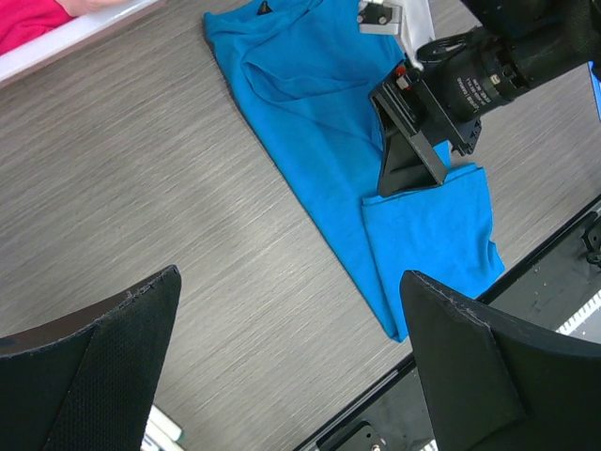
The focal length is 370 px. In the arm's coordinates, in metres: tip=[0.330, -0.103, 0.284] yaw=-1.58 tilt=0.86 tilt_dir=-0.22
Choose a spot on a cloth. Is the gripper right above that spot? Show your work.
Cloth: at (299, 66)
Where the gripper would land: (239, 234)
Error right in the image ~ 0.065 m
Error up in the image ~ 0.184 m
Image right, in the arm's axes = (cos(yaw), sin(yaw)) = (cos(-1.58), sin(-1.58)) = (-0.009, -1.000)
Image up, in the arm's axes = (-sin(yaw), cos(yaw)) = (1.000, -0.009)
Move = error right * image right + error up * image up = 0.065 * (-0.009, -1.000) + 0.184 * (1.000, -0.009) = (0.183, -0.067) m
New position = tip + move = (0.330, -0.103) + (0.183, -0.067) = (0.513, -0.170) m
Length of the move = sqrt(0.183**2 + (-0.067)**2) = 0.195 m
Lined up (within 0.02 m)? 0.195 >= 0.02, so no
